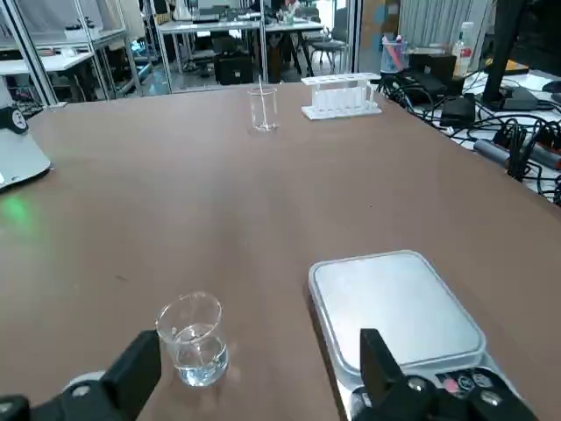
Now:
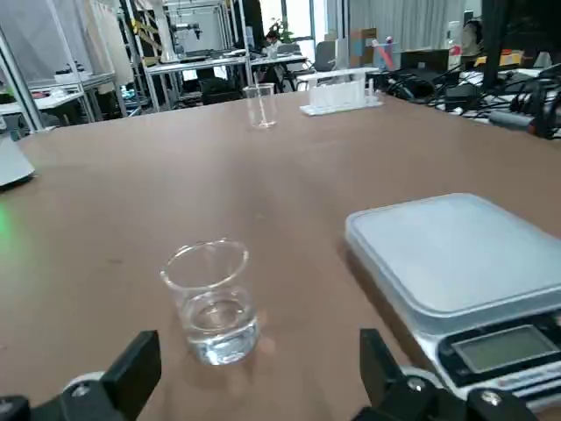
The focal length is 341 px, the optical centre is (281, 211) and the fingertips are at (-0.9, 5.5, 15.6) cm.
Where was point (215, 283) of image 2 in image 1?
[197, 323]
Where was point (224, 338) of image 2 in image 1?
[200, 368]
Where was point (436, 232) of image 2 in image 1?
[377, 293]
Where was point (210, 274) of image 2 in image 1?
[194, 318]
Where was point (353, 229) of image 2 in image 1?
[313, 280]
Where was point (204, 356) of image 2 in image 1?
[185, 379]
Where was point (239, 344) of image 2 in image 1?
[212, 372]
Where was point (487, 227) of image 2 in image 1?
[419, 293]
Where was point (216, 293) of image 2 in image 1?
[198, 330]
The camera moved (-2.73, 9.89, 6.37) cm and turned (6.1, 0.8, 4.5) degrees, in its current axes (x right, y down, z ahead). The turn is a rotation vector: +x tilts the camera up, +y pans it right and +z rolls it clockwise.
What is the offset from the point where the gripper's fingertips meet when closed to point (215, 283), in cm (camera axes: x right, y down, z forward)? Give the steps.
Match in image 1: (197, 323)
Lens distortion: small
With the camera's turn undone = (197, 323) rotated by (-6.1, -0.8, -4.5) degrees = (199, 372)
Shift in y = 372 - 283 = 89 px
Pixels from centre = 372 - 211 = 161 px
Depth = (focal length × move down - pixels from centre × move ahead) / shift = (341 × 9.89 - 161 × 6.37) / 89 = (3372.49 - 1025.57) / 89 = 2346.92 / 89 = 26.4 cm
Right of the camera = (x - centre x) × depth / focal length = (215 - 281) × 26.4 / 341 = -5.1 cm
Down from the camera = (y - centre y) × depth / focal length = (283 - 211) × 26.4 / 341 = 5.6 cm
Offset = (right, down, depth) - fingertips = (-5.1, 5.6, 26.4) - (-0.9, 5.5, 15.6) = (-4.2, 0.1, 10.8) cm
Between the fingers? no
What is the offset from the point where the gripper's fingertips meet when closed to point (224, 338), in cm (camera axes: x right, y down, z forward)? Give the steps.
Match in image 1: (200, 368)
Lens distortion: small
With the camera's turn undone = (200, 368) rotated by (-6.1, -0.8, -4.5) degrees = (205, 422)
Shift in y = 422 - 338 = 84 px
Pixels from centre = 422 - 211 = 211 px
Depth = (focal length × move down - pixels from centre × move ahead) / shift = (341 × 9.89 - 211 × 6.37) / 84 = (3372.49 - 1344.07) / 84 = 2028.42 / 84 = 24.1 cm
Right of the camera = (x - centre x) × depth / focal length = (224 - 281) × 24.1 / 341 = -4.0 cm
Down from the camera = (y - centre y) × depth / focal length = (338 - 211) × 24.1 / 341 = 9.0 cm
Offset = (right, down, depth) - fingertips = (-4.0, 9.0, 24.1) - (-0.9, 5.5, 15.6) = (-3.1, 3.5, 8.5) cm
Between the fingers? no
